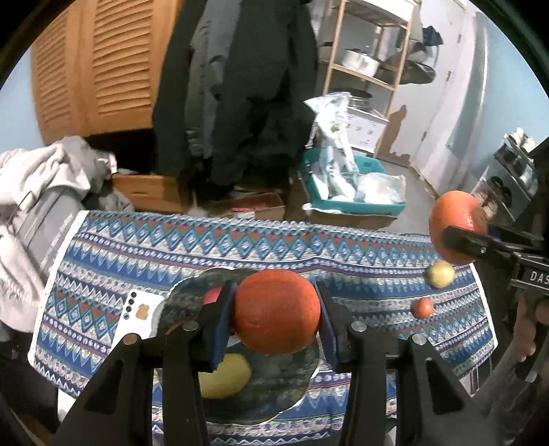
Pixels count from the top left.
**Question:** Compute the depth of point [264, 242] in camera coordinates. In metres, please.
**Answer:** 0.405 metres

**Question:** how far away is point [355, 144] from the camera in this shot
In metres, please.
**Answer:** 0.743 metres

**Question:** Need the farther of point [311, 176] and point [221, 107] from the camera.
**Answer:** Point [311, 176]

